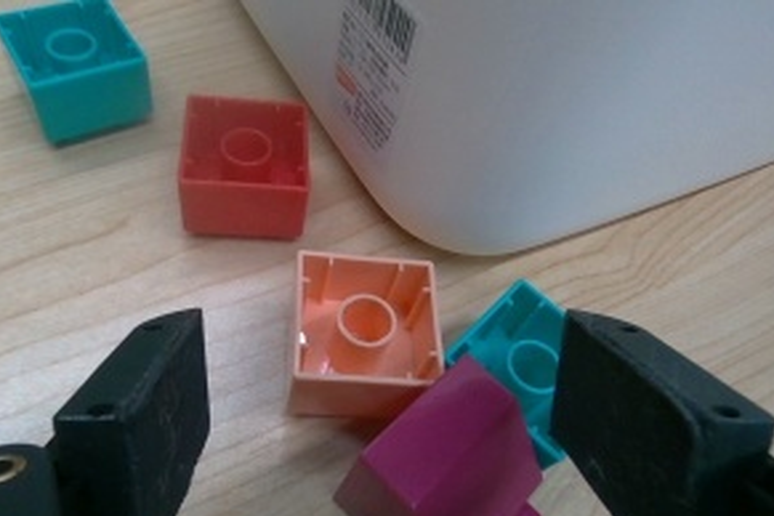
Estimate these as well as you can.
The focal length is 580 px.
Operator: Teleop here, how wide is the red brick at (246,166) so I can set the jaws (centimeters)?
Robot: 3.1 centimeters
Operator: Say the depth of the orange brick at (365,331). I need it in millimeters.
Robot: Around 132 millimeters.
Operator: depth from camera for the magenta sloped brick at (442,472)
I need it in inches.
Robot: Maybe 4.0 inches.
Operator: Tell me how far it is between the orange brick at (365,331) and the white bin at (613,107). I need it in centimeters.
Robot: Roughly 6.7 centimeters in a straight line.
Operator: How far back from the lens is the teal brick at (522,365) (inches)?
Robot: The teal brick at (522,365) sits about 5.2 inches away.
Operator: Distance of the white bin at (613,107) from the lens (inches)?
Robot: The white bin at (613,107) sits about 4.4 inches away.
